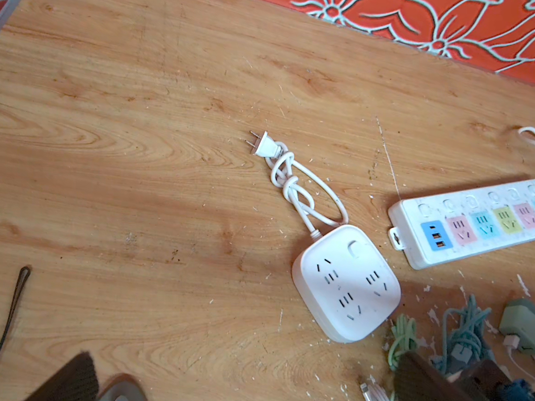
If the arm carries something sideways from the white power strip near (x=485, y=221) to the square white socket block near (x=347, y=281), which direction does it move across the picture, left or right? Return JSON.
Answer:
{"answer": "left"}
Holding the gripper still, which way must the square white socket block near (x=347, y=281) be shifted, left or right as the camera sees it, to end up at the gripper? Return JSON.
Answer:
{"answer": "left"}
